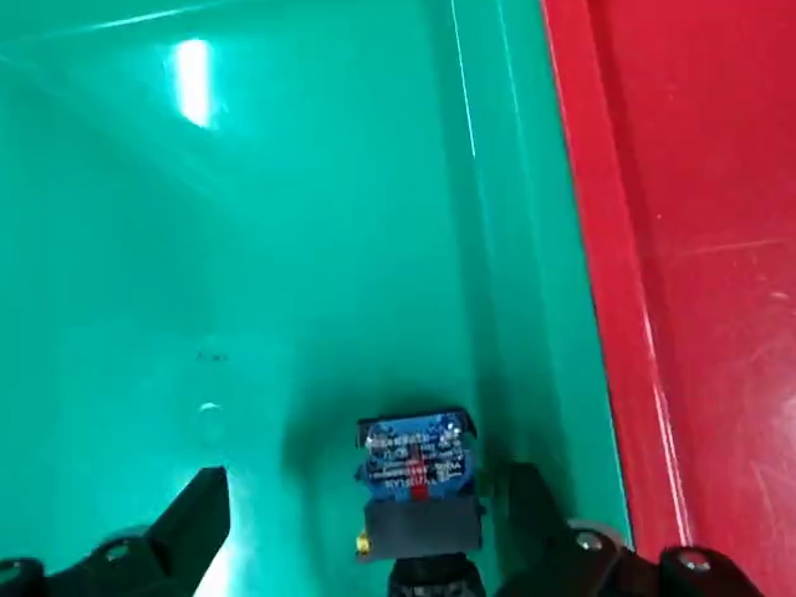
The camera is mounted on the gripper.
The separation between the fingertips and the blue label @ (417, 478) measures 0.02 meters.
